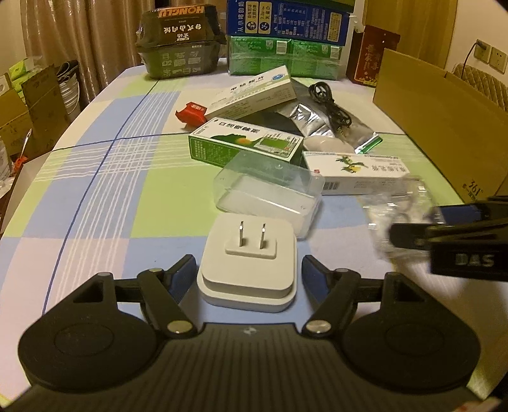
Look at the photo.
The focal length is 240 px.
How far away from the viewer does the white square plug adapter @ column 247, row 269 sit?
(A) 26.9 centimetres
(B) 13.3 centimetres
(B)
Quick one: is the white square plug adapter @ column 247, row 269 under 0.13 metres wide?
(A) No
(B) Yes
(B)
